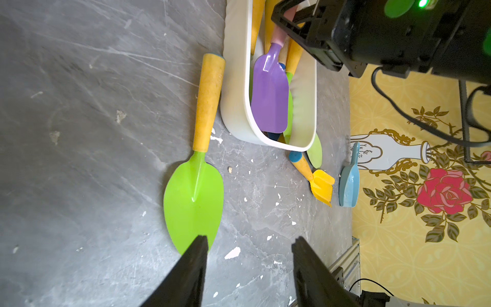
Does the direction the gripper faces take it within 5 centimetres of the yellow handle @ (209, 102)?
A. Yes B. No
Answer:
B
Does the direction the gripper faces take it within 2 centimetres of the purple flat-bladed toy shovel @ (270, 97)?
A. Yes B. No
Answer:
B
what's the forward distance to the yellow handle @ (209, 102) from the fingertips along the gripper's axis
A. 6 centimetres B. 12 centimetres
Answer:
B
what depth is the purple flat-bladed toy shovel @ (270, 97) at
A. 12 centimetres B. 24 centimetres
Answer:
B
